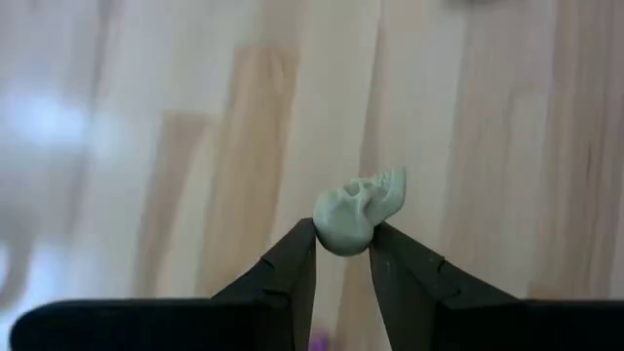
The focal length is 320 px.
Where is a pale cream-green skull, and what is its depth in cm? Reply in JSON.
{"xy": [360, 207], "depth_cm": 9.3}
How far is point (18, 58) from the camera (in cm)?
22.9
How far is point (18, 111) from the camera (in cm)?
22.5
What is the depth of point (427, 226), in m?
0.165
